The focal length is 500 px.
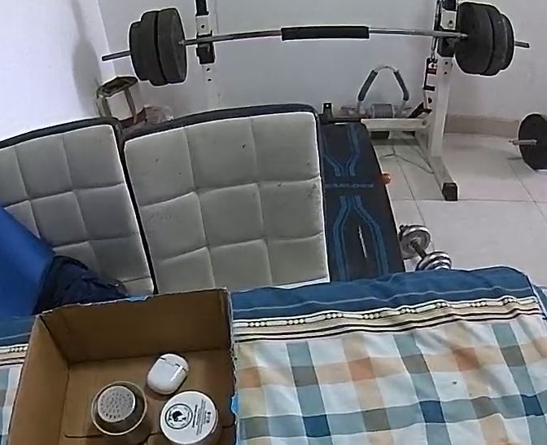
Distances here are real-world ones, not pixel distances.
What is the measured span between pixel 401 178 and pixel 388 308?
5.435 feet

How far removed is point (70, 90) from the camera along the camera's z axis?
182.1cm

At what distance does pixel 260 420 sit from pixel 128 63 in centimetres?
203.7

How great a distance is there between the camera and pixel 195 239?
1.11 m

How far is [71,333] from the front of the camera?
0.63 metres

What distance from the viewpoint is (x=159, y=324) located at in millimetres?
636

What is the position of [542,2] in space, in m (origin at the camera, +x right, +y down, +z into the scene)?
(1.294, -1.200, 2.095)

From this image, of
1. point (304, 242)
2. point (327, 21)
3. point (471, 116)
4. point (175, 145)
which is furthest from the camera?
point (471, 116)

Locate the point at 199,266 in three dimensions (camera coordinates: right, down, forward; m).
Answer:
(-0.169, 0.100, 1.149)

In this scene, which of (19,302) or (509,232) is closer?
(19,302)

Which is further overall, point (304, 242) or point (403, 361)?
point (304, 242)

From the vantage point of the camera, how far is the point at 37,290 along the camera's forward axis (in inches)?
43.50

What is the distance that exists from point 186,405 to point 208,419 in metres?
0.03

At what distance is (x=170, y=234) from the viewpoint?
1087 mm

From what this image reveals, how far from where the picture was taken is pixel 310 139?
1.02 meters

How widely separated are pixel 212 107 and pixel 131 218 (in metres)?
1.17

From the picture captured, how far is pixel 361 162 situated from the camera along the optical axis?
80.84 inches

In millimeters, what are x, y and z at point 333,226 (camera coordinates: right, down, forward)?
(210, 13, 1776)

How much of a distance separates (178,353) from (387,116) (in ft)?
6.68

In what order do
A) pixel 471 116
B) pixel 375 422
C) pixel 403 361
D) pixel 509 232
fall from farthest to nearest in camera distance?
pixel 471 116 → pixel 509 232 → pixel 403 361 → pixel 375 422

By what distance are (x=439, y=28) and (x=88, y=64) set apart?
58.47 inches

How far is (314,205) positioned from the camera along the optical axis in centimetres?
109.0

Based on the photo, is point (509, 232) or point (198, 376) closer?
point (198, 376)
